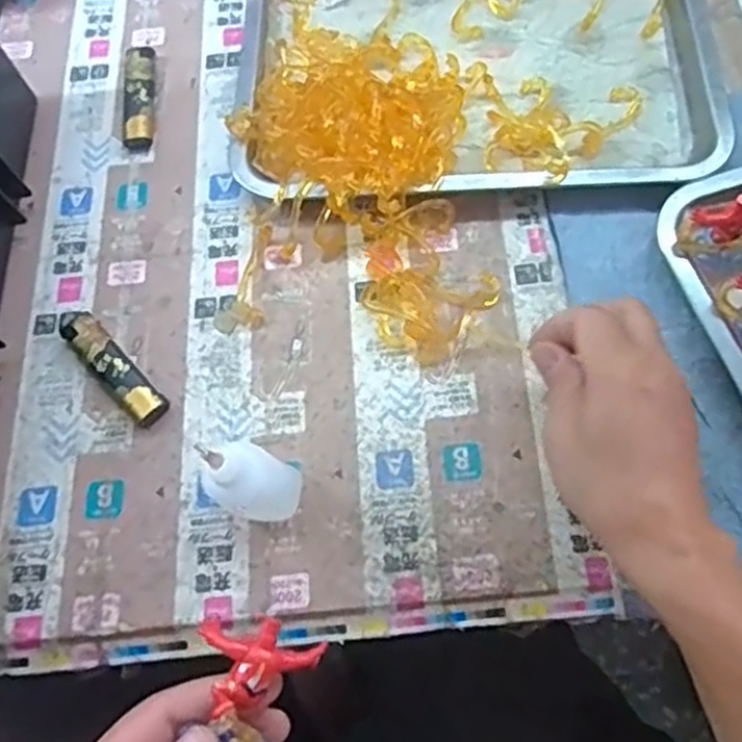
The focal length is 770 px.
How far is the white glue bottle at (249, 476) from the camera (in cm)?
35.9
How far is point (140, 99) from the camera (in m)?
0.51
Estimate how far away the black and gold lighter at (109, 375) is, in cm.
43.3
